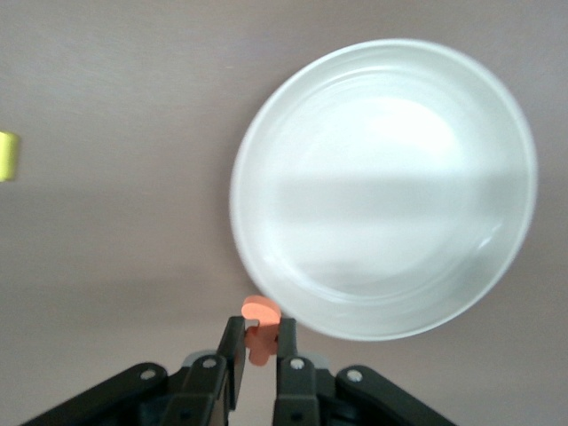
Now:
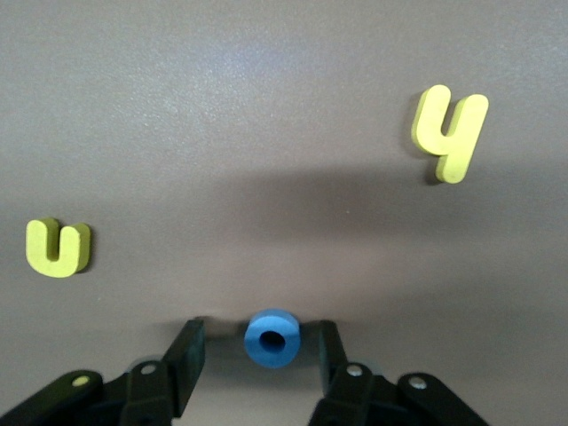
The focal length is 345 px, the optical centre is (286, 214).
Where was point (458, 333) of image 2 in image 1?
[31, 271]
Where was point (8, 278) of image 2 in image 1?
out of view
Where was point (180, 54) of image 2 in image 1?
out of view
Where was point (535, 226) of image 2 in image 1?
[64, 209]
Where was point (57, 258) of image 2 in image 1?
out of view
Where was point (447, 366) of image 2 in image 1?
[29, 291]
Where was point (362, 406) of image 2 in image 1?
on the gripper
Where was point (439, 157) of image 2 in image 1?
out of view
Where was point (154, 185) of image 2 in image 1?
out of view
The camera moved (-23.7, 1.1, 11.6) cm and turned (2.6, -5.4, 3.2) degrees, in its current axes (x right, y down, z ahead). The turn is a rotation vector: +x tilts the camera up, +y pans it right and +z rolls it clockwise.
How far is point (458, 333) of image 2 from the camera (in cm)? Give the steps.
In image 1: (31, 271)
Lens distortion: small
With the camera's turn undone = (31, 271) rotated by (-2.6, 5.4, -3.2) degrees = (80, 296)
Disparity in x = 80 − 458 = -378 px
Pixels from centre = 80 − 286 = -206 px
Depth = (focal length × move right − pixels from centre × move ahead) / disparity = (345 × (-23.7) − (-206) × 11.6) / (-378) = (-8176.5 − (-2389.6)) / (-378) = -5786.9 / (-378) = 15.3 cm
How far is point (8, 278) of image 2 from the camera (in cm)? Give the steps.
In image 1: out of view, so can't triangulate
Depth ≈ 15.6 cm
